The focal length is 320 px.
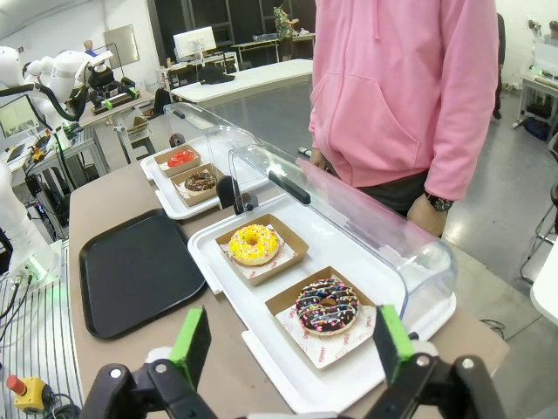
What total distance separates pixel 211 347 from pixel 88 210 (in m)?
0.732

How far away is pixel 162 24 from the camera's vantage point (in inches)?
184.18

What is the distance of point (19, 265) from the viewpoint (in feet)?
2.349

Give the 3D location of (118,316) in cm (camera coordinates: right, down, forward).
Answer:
(-30.1, 18.7, 54.5)

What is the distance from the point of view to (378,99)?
1.696ft

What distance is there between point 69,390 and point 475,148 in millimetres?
863

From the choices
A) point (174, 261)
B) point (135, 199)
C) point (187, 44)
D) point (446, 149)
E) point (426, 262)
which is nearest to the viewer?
point (426, 262)

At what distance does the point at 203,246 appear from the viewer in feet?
2.110

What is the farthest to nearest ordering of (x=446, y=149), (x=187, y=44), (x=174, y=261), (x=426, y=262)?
(x=187, y=44), (x=174, y=261), (x=446, y=149), (x=426, y=262)

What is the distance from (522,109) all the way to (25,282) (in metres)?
4.574

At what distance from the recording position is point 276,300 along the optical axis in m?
0.482

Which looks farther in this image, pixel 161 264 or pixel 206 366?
pixel 161 264

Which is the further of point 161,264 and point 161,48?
point 161,48

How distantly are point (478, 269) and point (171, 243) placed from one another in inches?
56.95

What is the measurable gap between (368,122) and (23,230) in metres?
0.907

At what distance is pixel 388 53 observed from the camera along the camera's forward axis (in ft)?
1.553

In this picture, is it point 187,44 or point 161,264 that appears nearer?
point 161,264

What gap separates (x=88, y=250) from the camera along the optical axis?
2.448ft

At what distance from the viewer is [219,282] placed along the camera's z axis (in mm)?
546

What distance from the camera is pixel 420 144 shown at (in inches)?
20.90

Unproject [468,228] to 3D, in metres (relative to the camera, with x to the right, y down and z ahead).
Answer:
(1.204, 0.054, 1.721)

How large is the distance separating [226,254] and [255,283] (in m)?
0.102

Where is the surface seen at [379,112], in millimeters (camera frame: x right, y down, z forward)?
(189, -192, 527)
